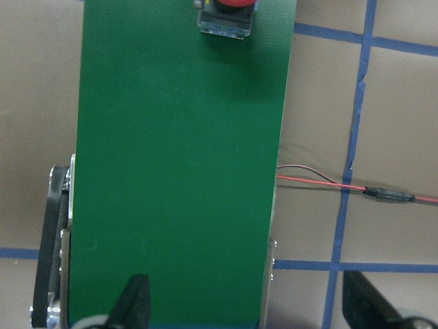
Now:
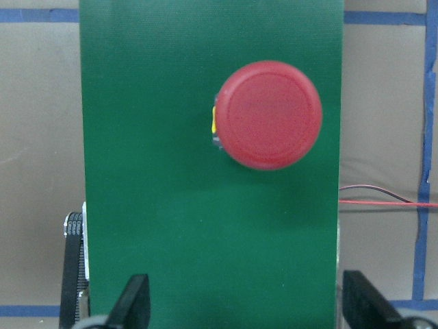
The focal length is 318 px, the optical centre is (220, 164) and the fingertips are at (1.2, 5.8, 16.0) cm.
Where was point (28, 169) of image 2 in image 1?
[15, 126]
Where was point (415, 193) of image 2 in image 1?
[340, 177]
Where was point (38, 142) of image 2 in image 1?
[26, 101]
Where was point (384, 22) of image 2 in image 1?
[329, 37]
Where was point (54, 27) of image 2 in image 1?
[52, 1]
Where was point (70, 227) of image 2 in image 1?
[54, 183]
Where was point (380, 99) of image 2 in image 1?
[320, 98]
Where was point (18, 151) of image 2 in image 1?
[7, 108]
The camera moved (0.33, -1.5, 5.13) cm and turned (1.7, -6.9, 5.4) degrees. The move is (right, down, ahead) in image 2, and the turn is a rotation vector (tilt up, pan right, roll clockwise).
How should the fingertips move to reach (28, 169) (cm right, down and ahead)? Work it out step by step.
In image 1: (15, 126)
Lens distortion: small
With the camera's turn undone = (15, 126) rotated by (-1.7, 6.9, -5.4) degrees = (64, 154)
Disparity in x = 64 - 28 = 36 px
Pixels from centre = 64 - 220 = -156 px
Depth = (focal length * move right - pixels from centre * move ahead) / disparity = (318 * 0.33 - (-156) * 5.13) / 36 = (104.94 - (-800.28)) / 36 = 905.22 / 36 = 25.1 cm
Right of the camera = (x - centre x) * depth / focal length = (28 - 220) * 25.1 / 318 = -15.2 cm
Down from the camera = (y - centre y) * depth / focal length = (169 - 164) * 25.1 / 318 = 0.4 cm
From the fingertips = (right, down, depth) - fingertips = (-15.2, 0.4, 25.1) - (1.2, 5.8, 16.0) = (-16.4, -5.4, 9.1) cm
Between the fingers? no
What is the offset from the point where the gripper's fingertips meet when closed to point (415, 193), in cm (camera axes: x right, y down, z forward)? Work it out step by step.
In image 1: (340, 177)
Lens distortion: small
With the camera's turn undone = (340, 177) rotated by (-1.7, 6.9, -5.4) degrees = (387, 174)
Disparity in x = 387 - 415 = -28 px
Pixels from centre = 387 - 220 = 167 px
Depth = (focal length * move right - pixels from centre * move ahead) / disparity = (318 * 0.33 - 167 * 5.13) / (-28) = (104.94 - 856.71) / (-28) = -751.77 / (-28) = 26.8 cm
Right of the camera = (x - centre x) * depth / focal length = (415 - 220) * 26.8 / 318 = 16.4 cm
Down from the camera = (y - centre y) * depth / focal length = (193 - 164) * 26.8 / 318 = 2.4 cm
From the fingertips = (right, down, depth) - fingertips = (16.4, 2.4, 26.8) - (1.2, 5.8, 16.0) = (15.2, -3.4, 10.8) cm
Between the fingers? no
